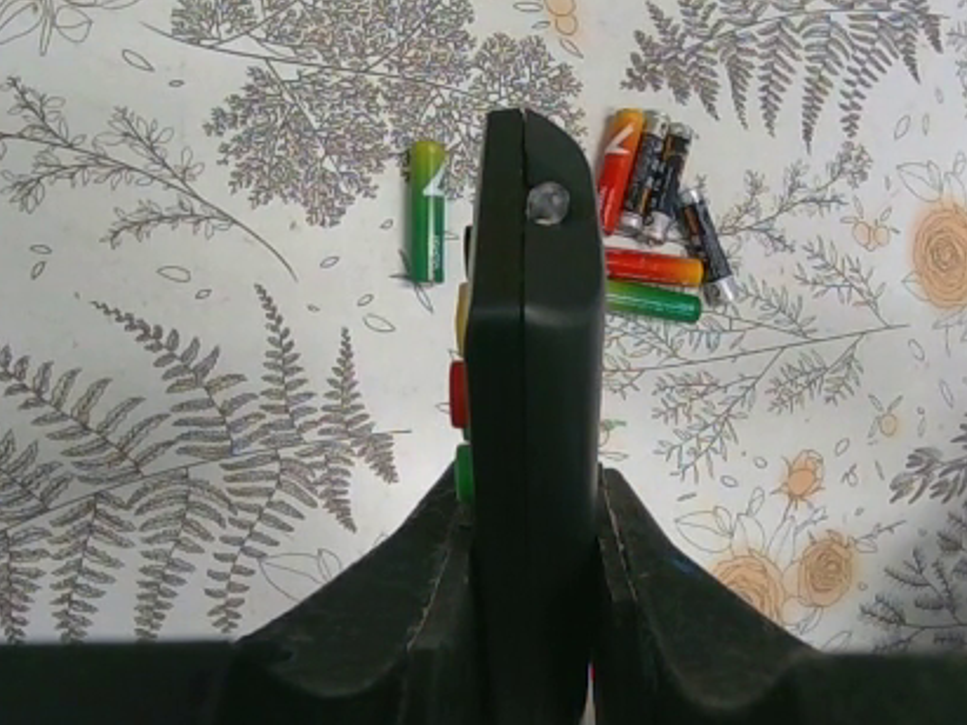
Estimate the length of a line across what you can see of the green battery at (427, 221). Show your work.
Real span ~ 4.2 cm
Edges: (427, 142), (427, 281)
Apparent span = 281 - 142 = 139 px
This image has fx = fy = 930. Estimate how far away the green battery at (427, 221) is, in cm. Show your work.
Depth = focal length * real span / apparent span = 930 * 4.2 / 139 = 28.1 cm
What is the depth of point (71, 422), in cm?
24.6
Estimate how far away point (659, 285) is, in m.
0.319
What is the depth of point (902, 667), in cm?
3.3
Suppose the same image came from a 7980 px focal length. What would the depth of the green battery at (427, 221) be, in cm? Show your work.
Depth = focal length * real span / apparent span = 7980 * 4.2 / 139 = 241.1 cm
